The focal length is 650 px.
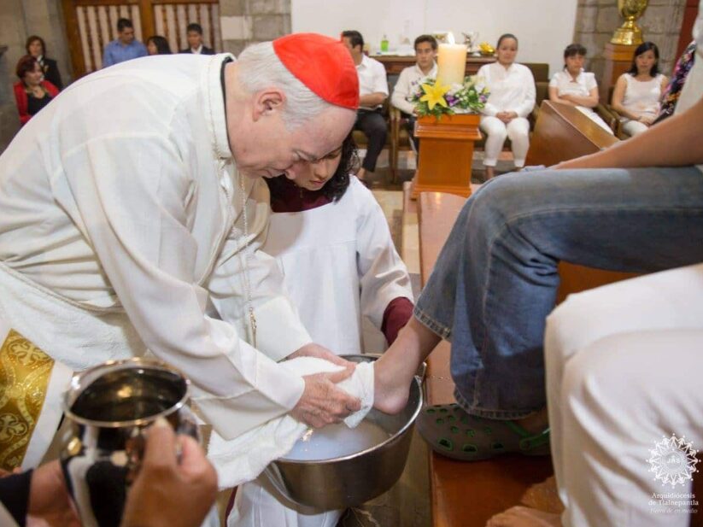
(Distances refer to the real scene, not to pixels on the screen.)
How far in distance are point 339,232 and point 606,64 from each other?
6.35 m

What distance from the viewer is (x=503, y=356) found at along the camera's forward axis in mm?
1186

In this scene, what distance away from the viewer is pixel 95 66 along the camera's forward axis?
9629 millimetres

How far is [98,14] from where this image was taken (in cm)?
925

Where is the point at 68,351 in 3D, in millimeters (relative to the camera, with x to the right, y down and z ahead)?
(-688, 214, 1573)

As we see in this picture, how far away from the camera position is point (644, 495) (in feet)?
2.65

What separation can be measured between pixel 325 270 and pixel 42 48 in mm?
7608

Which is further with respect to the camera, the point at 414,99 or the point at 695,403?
the point at 414,99

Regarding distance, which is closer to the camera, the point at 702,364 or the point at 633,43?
the point at 702,364

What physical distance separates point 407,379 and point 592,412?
2.38 feet

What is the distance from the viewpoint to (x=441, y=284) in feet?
4.22

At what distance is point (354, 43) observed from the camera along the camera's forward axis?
21.6ft

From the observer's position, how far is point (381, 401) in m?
1.55

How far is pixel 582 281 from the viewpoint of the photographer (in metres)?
1.87

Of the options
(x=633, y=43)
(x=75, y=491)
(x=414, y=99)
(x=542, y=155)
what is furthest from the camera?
(x=633, y=43)

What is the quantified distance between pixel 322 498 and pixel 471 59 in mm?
6677

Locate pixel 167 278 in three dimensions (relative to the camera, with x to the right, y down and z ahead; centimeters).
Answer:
(-38, 3, 134)

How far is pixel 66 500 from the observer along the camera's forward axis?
1.04 meters

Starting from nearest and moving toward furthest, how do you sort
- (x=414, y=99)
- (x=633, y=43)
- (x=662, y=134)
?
(x=662, y=134) < (x=414, y=99) < (x=633, y=43)

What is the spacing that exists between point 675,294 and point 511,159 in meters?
6.69

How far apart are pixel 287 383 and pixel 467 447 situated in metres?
0.42

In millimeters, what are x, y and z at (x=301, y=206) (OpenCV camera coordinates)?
(-170, -193, 2200)
